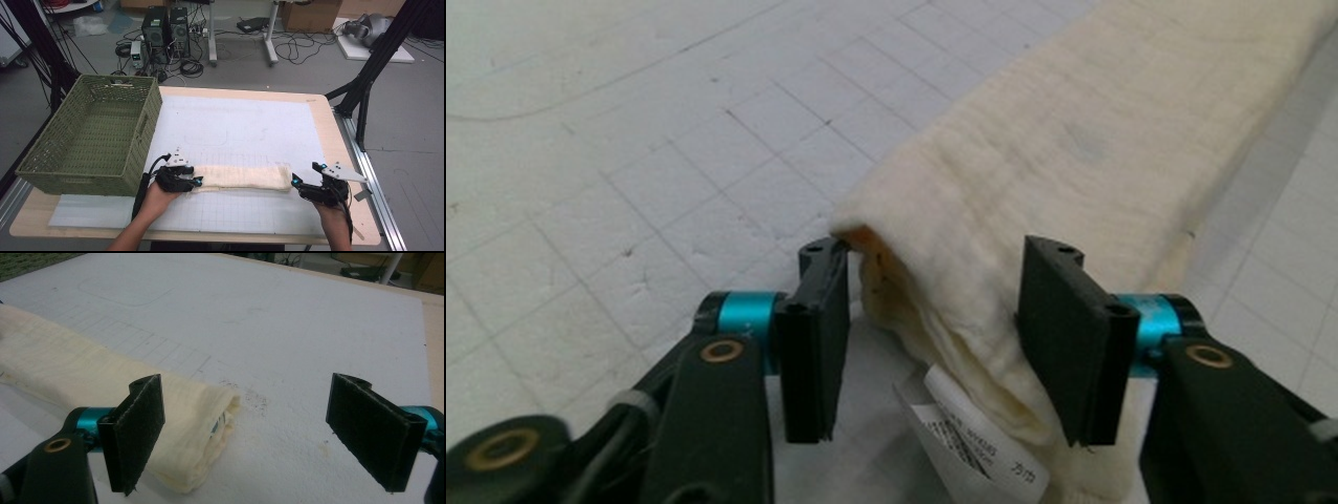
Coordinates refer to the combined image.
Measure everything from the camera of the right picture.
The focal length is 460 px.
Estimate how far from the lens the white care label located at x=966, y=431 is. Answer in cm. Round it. ~8 centimeters.
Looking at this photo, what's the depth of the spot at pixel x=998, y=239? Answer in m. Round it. ~0.10 meters.
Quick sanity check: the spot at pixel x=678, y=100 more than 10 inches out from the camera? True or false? False.
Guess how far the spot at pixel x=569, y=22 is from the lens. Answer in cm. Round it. ~15 centimeters.
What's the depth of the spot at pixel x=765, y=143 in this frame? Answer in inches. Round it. ~5 inches.
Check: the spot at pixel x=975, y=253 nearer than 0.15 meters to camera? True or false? True.
